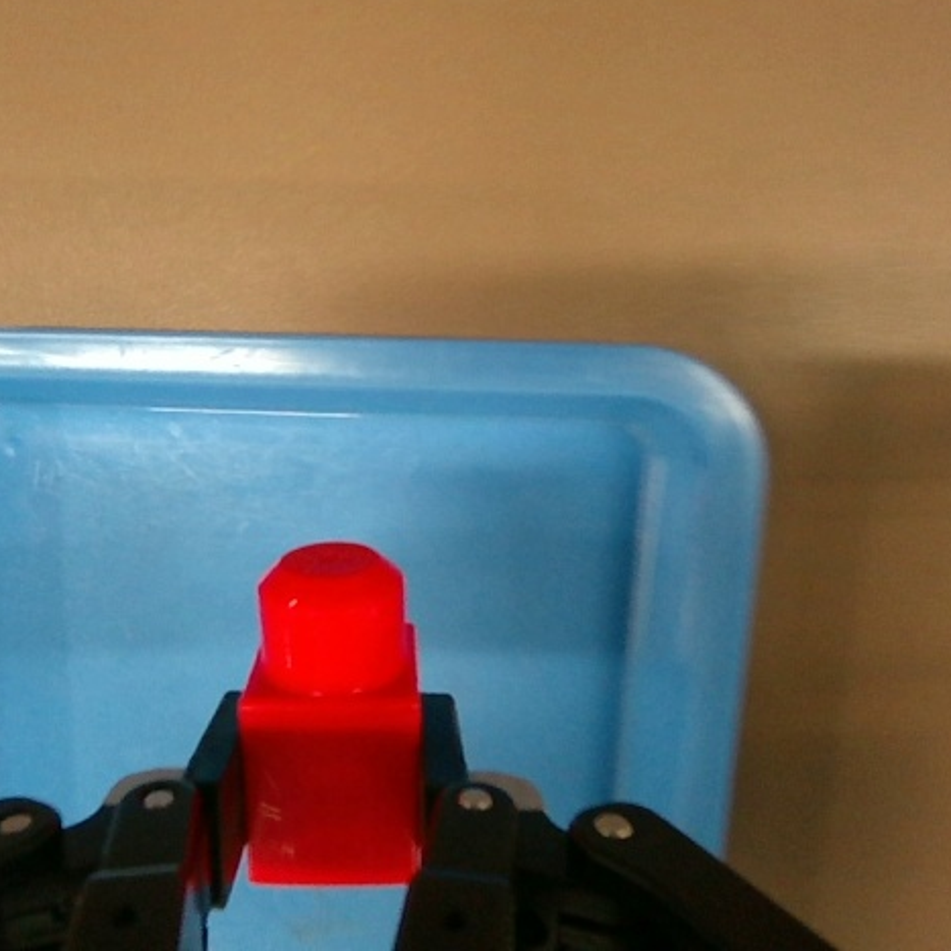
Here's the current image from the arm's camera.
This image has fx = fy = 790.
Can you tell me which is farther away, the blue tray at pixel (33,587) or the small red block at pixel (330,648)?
The blue tray
